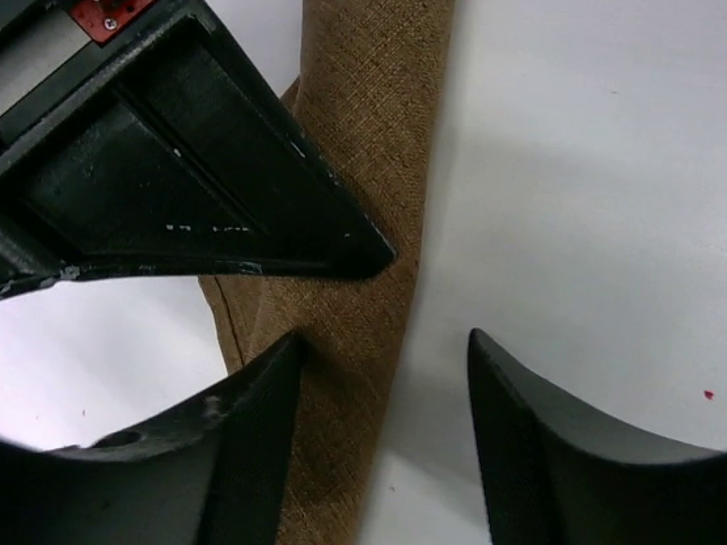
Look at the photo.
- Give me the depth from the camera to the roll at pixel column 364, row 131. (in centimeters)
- It's roughly 14.9 cm from the lens.
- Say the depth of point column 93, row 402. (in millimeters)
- It's about 275 mm away.
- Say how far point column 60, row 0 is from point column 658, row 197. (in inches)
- Just about 5.5 in.
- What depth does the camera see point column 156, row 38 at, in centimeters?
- 10.4 cm, roughly.
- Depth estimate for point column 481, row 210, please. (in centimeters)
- About 15.2 cm.
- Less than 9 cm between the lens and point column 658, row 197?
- No.
